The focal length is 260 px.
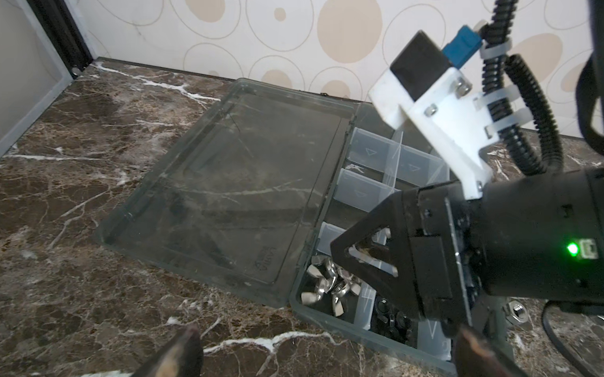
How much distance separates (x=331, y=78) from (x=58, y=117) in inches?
15.88

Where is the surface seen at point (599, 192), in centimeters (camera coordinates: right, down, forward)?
(12.1, 0.1, 9.6)

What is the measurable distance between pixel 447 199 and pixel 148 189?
1.045 feet

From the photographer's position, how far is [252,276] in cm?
27.9

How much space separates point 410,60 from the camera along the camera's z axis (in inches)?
5.74

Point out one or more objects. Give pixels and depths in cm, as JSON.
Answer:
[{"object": "table", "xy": [73, 285], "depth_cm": 26.1}]

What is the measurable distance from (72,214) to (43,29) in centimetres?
31.2

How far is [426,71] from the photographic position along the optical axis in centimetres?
14.0

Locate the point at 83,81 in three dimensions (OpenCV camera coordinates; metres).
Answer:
(-0.316, -0.147, 0.423)

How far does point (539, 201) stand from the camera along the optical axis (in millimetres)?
109

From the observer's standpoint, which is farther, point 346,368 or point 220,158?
point 220,158

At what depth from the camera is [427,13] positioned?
0.406 m

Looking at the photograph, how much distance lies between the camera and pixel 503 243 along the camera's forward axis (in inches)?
4.52

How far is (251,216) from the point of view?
0.320 m

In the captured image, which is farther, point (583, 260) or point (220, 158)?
point (220, 158)

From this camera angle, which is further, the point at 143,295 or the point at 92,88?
the point at 92,88

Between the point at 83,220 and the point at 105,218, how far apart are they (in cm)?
1.9

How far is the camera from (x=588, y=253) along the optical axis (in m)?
0.094
